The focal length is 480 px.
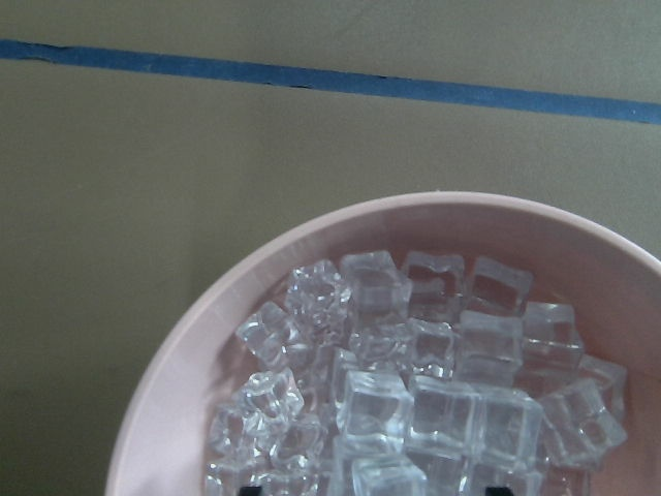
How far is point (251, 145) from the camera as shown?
0.785 feet

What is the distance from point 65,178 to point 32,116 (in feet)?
0.119

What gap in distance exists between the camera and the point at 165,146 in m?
0.240

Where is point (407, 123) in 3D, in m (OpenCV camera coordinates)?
(0.038, -0.061, 0.238)

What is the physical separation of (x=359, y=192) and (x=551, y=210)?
0.113m

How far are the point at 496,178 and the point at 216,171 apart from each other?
140 mm

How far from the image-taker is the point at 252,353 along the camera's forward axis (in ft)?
0.610

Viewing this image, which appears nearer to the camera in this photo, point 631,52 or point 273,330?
point 273,330

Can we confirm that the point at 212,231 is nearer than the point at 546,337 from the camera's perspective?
No

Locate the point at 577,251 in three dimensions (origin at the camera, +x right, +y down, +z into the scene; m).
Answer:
(0.079, 0.002, 0.153)

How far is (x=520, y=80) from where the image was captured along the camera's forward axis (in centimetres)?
23.8

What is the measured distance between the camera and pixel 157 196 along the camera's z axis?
0.240 m

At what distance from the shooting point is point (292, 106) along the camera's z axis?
239mm

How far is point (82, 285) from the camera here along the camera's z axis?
239mm

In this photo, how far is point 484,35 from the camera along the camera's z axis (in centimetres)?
23.8

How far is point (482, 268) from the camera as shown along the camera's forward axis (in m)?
0.191

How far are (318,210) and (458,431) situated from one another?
4.67 inches

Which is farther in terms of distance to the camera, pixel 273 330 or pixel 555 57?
pixel 555 57

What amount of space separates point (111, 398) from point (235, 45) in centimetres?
18.7

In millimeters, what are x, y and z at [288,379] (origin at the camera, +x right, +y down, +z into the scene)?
(-17, 52, 187)

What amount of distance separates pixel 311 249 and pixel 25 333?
17.2 cm
